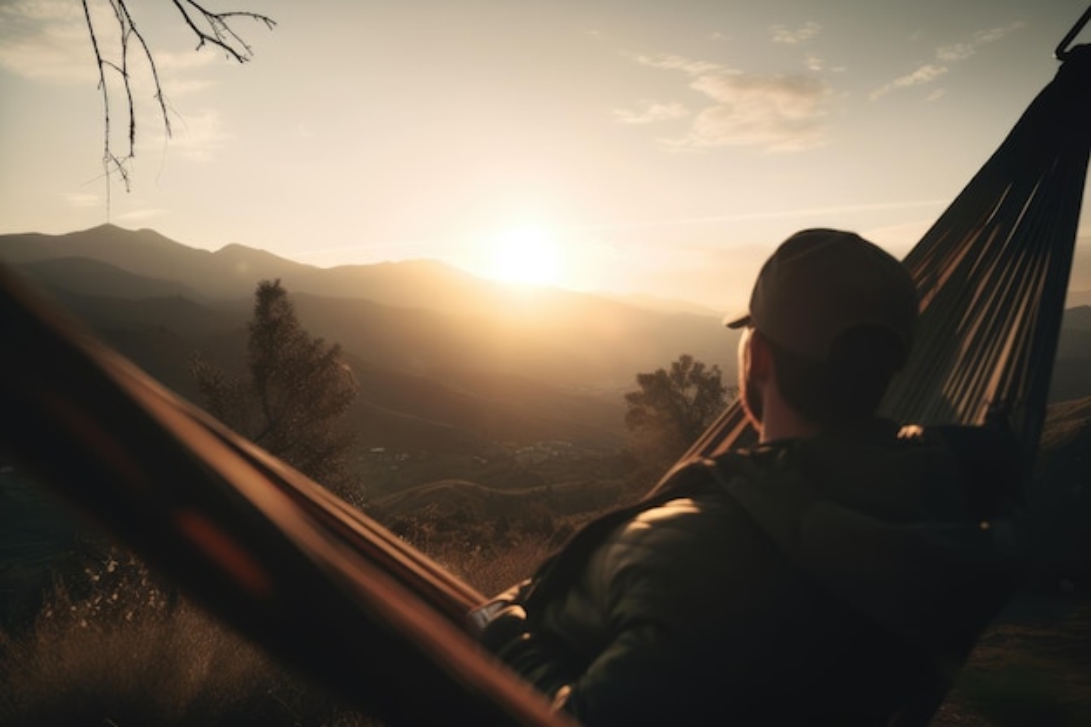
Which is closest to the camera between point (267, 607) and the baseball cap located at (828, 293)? Point (267, 607)
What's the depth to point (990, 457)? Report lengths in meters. 0.950 meters
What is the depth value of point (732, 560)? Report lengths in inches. 34.5 inches
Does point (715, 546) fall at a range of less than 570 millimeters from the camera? No
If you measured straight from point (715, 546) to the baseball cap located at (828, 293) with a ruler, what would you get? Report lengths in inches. 14.2 inches
